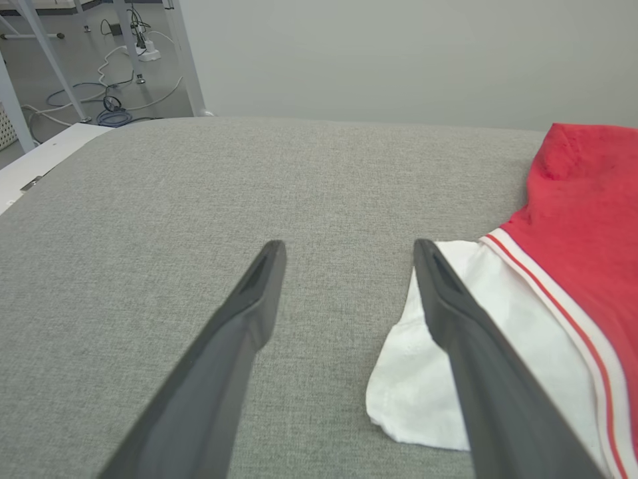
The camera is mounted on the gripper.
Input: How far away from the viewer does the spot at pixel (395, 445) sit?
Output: Approximately 15.2 centimeters.
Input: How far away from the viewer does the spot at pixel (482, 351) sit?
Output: Approximately 6.5 centimeters.
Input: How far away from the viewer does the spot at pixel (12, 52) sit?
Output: Approximately 171.0 centimeters.
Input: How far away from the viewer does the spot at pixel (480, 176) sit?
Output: Approximately 28.6 centimeters.
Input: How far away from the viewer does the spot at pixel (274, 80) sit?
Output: Approximately 58.7 centimeters.
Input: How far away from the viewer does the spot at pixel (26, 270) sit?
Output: Approximately 23.4 centimeters.
